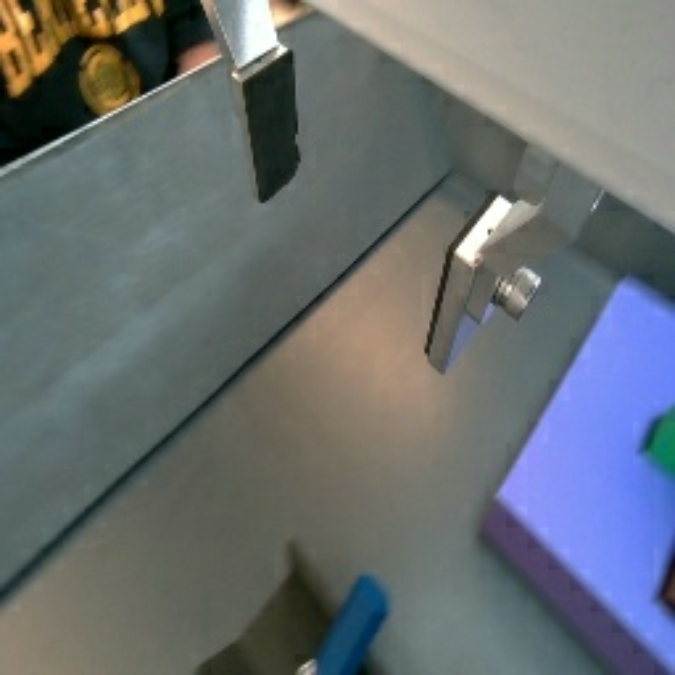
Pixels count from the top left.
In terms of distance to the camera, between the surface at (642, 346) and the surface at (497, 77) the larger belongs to the surface at (642, 346).
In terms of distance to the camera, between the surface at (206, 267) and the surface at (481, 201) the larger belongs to the surface at (481, 201).
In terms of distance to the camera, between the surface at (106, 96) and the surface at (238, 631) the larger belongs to the surface at (106, 96).
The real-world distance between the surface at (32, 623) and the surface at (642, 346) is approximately 20.4 in.
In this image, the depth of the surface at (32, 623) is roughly 12.0 in.
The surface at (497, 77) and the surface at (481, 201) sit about 20.1 in from each other.
